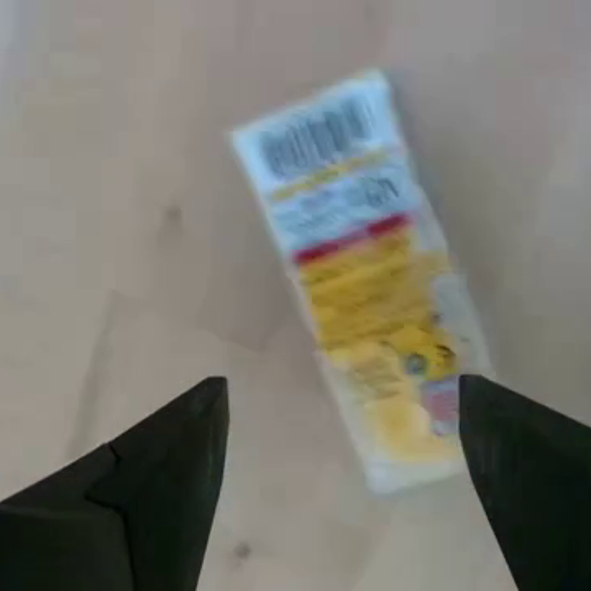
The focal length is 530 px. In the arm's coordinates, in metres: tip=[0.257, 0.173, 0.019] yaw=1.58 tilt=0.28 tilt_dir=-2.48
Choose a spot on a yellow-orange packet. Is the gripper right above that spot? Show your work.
Yellow-orange packet: pixel (360, 281)
Going straight down, the gripper lands at: (345, 371)
Gap right in the picture ~ 0.003 m
Gap up in the picture ~ 0.022 m
Picture right, in the arm's axes = (cos(yaw), sin(yaw)) = (cos(1.58), sin(1.58)) = (-0.009, 1.000)
Picture up, in the arm's axes = (-sin(yaw), cos(yaw)) = (-1.000, -0.009)
Move = gap right * picture right + gap up * picture up = 0.003 * (-0.009, 1.000) + 0.022 * (-1.000, -0.009) = (-0.022, 0.003) m
Goal = tip + move = (0.257, 0.173) + (-0.022, 0.003) = (0.235, 0.176) m
Length of the move = sqrt((-0.022)**2 + 0.003**2) = 0.022 m
Lined up (within 0.02 m)? 0.022 >= 0.02, so no
